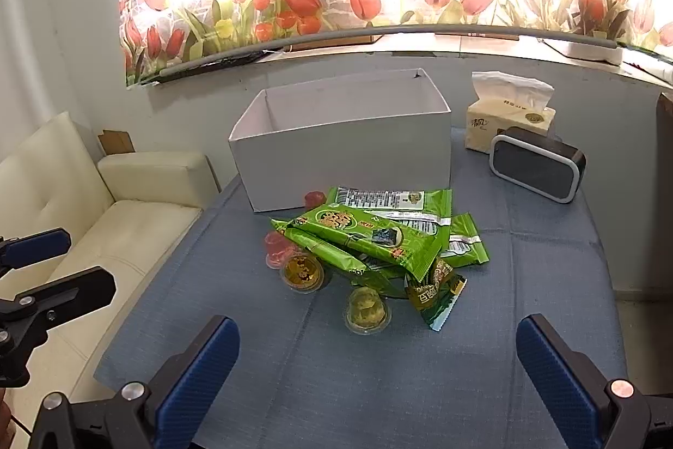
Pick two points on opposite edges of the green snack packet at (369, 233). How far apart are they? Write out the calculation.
Real size ~ 13.6 cm
Edges: (311, 209), (432, 260)
Size in pixels = sqrt((432 - 311)**2 + (260 - 209)**2) = 131 px
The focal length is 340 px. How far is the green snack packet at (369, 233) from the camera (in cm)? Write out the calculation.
Depth = focal length * real size / size in pixels = 340 * 13.6 / 131 = 35.3 cm
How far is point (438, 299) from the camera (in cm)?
31.8
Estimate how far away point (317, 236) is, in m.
0.327
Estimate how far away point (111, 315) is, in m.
0.639
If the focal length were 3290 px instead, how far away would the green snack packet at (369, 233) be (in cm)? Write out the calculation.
Depth = focal length * real size / size in pixels = 3290 * 13.6 / 131 = 341.6 cm
